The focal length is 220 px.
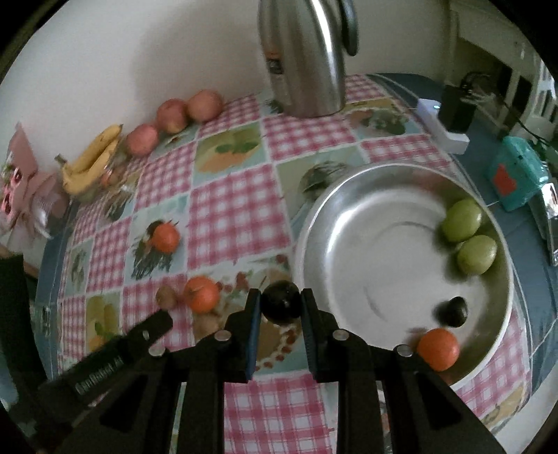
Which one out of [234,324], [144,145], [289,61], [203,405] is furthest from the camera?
[144,145]

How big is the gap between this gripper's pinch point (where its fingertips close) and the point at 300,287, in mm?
38

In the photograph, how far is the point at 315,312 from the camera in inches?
3.69

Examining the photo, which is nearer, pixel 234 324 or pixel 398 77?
pixel 234 324

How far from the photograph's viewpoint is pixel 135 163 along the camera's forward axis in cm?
38.1

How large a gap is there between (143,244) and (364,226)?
0.290 metres

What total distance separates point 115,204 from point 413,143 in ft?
1.718

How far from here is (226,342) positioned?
72 millimetres

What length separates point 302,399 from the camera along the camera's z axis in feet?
0.493

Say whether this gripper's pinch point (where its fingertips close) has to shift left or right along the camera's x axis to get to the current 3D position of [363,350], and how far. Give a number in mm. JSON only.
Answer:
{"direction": "right", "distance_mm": 30}

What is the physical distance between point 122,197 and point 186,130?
0.189 m

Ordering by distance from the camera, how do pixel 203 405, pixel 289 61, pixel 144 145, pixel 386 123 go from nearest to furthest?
pixel 203 405, pixel 289 61, pixel 386 123, pixel 144 145

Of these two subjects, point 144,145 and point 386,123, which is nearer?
point 386,123

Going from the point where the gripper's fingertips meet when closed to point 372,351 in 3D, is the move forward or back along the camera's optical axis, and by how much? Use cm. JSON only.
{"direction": "back", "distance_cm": 5.9}

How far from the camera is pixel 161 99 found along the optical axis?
0.346 meters

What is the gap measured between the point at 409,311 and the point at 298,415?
0.456 ft

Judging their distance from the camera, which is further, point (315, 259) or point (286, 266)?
point (286, 266)

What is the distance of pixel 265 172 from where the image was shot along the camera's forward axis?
26.8cm

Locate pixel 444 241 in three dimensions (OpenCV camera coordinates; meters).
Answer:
(0.180, 0.001, 0.180)

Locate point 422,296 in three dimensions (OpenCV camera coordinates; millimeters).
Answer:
(138, 54, 165)

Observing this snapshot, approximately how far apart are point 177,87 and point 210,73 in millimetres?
77

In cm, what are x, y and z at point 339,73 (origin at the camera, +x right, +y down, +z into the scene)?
(9.3, -25.4, 24.3)

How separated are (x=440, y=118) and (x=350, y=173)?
0.678 feet

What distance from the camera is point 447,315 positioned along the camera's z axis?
0.140m

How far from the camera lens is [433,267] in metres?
0.173

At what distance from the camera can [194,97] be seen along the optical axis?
0.329m

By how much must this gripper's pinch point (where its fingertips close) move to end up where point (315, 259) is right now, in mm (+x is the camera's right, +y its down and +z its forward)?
(32, -19, 58)
